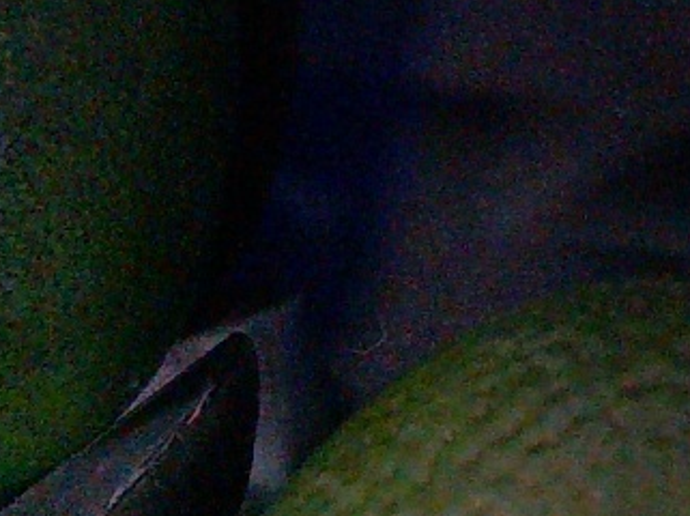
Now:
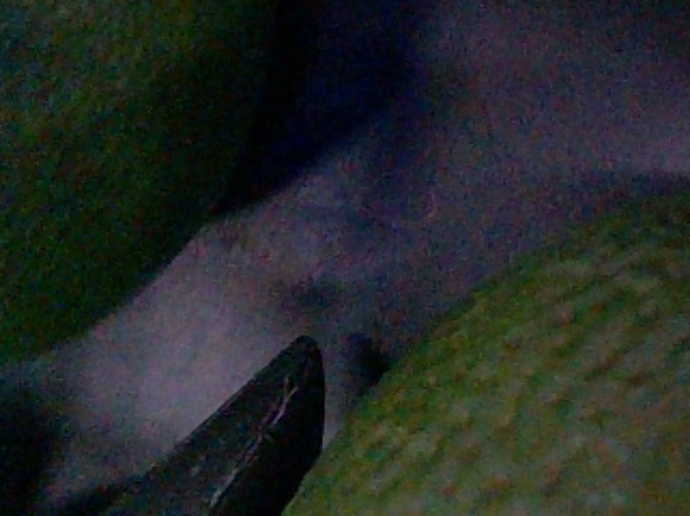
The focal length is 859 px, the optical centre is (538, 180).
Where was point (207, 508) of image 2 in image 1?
on the gripper
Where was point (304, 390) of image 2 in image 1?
on the gripper
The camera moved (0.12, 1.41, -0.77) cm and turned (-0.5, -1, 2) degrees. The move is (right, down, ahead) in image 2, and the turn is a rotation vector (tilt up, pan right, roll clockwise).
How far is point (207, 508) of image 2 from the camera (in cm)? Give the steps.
In image 1: it moves with the camera, so can't triangulate
Depth ≈ 7.0 cm
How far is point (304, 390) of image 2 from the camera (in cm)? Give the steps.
In image 1: it moves with the camera, so can't triangulate
Depth ≈ 8.9 cm
